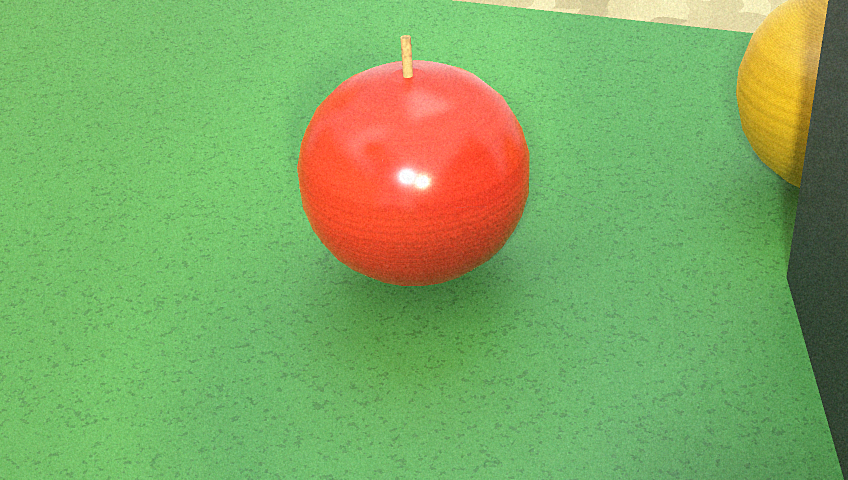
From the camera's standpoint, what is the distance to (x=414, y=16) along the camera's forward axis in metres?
0.46

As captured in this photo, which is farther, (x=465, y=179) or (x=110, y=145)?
(x=110, y=145)

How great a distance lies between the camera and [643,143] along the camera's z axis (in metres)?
0.36

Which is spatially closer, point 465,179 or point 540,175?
point 465,179

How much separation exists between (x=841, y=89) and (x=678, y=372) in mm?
74

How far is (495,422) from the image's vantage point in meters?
0.26

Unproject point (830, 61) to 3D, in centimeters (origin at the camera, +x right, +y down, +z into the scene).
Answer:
(9.0, -3.9, 25.6)

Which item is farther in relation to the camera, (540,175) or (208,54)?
(208,54)

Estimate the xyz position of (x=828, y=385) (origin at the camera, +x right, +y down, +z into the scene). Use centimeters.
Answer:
(8.9, 3.2, 25.5)

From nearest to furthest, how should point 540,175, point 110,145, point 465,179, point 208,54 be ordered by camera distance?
point 465,179 → point 540,175 → point 110,145 → point 208,54

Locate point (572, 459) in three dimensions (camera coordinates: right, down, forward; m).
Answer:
(0.032, 0.047, 0.250)

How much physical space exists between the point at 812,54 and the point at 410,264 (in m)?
0.12

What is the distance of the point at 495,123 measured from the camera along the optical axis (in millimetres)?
281

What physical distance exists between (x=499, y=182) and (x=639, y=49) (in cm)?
16.3

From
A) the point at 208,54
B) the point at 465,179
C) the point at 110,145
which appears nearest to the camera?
the point at 465,179

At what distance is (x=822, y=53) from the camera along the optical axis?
0.26m

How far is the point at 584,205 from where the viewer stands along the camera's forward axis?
0.33 m

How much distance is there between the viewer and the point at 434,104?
276 mm

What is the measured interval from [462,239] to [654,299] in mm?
54

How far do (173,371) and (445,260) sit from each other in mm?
71

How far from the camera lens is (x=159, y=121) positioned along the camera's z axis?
1.283 ft

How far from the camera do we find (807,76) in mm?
300

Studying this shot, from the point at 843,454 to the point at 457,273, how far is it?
9.9 centimetres
